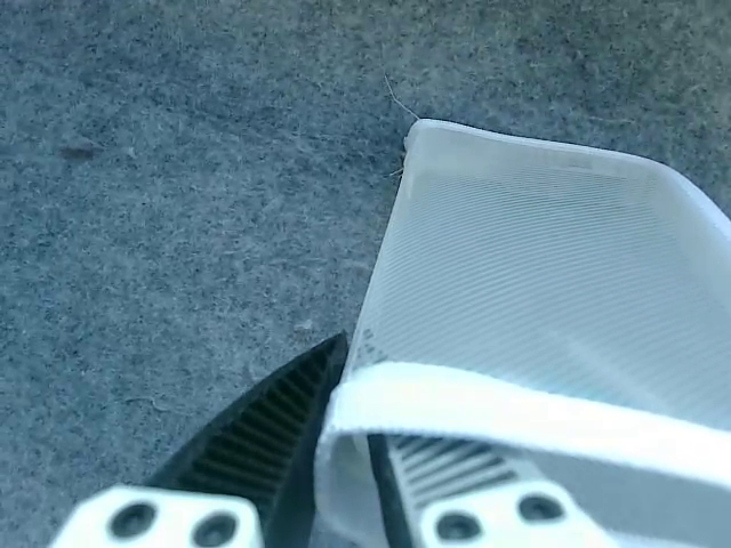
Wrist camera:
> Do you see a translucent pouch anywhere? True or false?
true
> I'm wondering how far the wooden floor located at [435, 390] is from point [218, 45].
no wooden floor visible
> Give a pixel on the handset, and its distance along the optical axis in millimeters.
can't see any handset
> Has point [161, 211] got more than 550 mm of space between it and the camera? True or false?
false
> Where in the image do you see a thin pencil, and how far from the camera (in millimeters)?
not in the image
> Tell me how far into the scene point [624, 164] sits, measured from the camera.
269 mm
